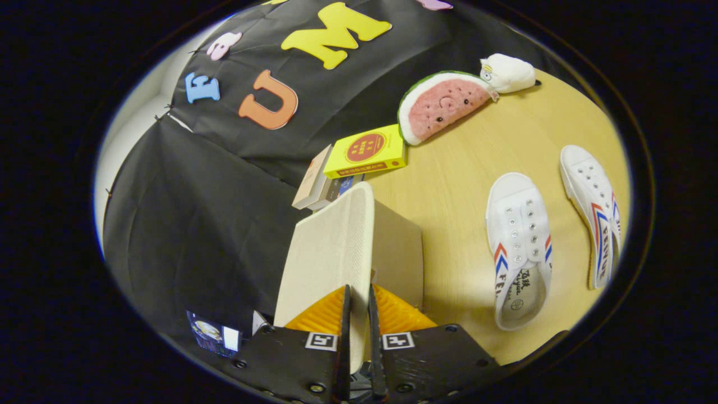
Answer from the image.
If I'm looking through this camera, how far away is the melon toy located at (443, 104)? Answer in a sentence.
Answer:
The estimated depth of the melon toy located at (443, 104) from the camera is 32.8 cm.
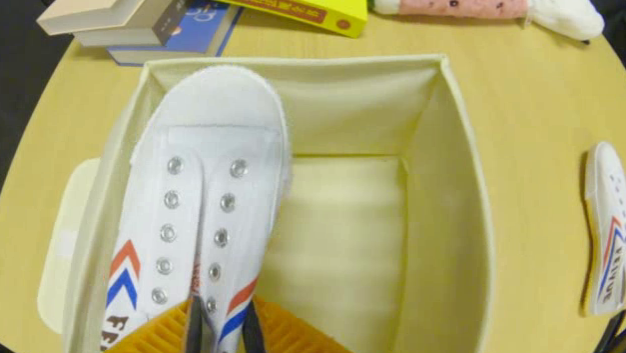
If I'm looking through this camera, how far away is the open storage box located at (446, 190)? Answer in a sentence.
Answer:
The estimated depth of the open storage box located at (446, 190) from the camera is 19.4 cm.
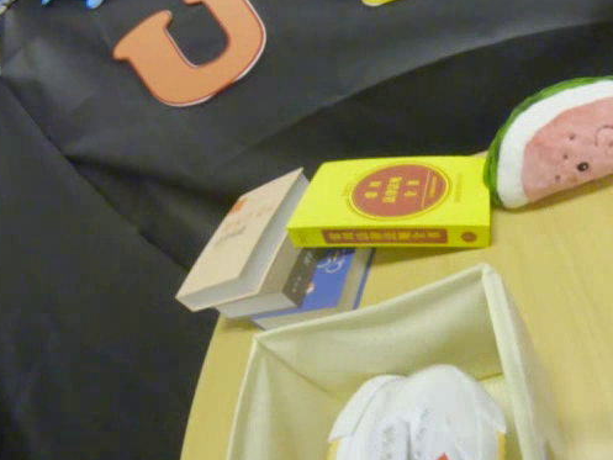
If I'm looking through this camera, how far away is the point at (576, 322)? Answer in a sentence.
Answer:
The estimated depth of the point at (576, 322) from the camera is 29.2 cm.
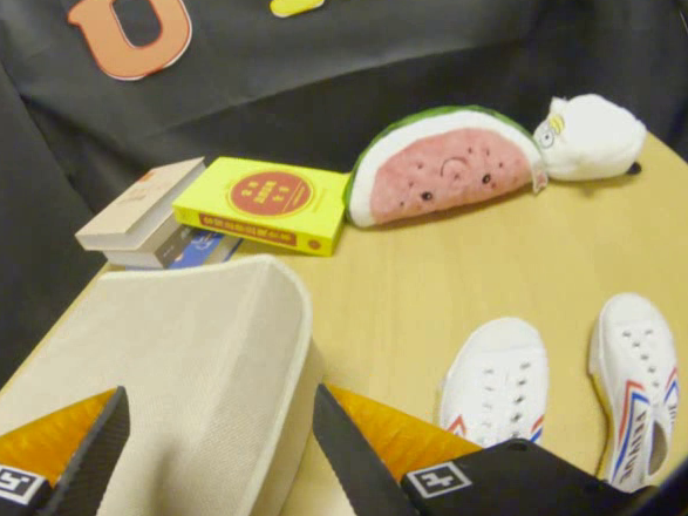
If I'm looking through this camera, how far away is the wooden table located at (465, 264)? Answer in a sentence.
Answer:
The estimated depth of the wooden table located at (465, 264) from the camera is 44.3 cm.
